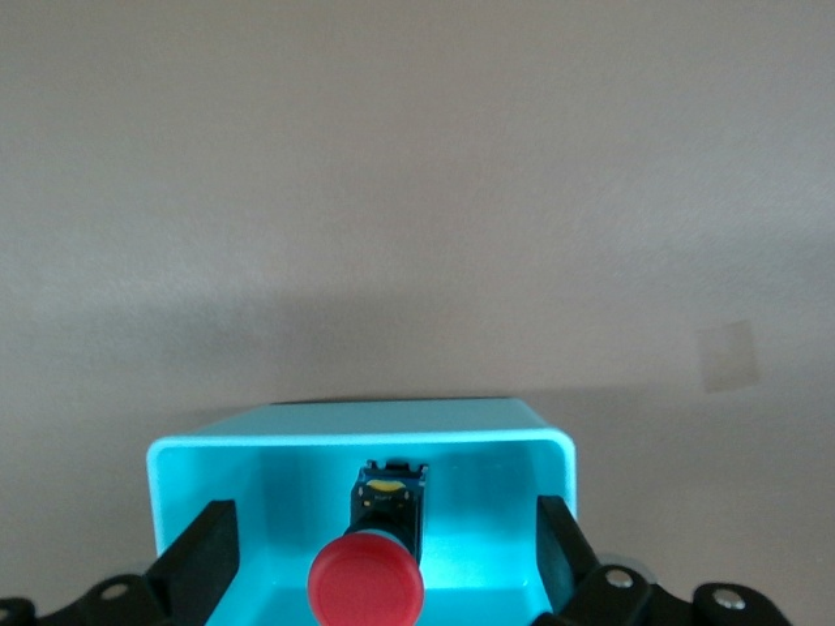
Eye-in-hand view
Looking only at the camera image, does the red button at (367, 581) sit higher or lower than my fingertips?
In the camera image, the red button at (367, 581) appears lower than the fingertips.

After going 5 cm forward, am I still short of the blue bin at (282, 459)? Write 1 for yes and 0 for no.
1

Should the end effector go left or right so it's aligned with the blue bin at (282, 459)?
Confirmed: left.

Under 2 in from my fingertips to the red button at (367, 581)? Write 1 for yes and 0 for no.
1

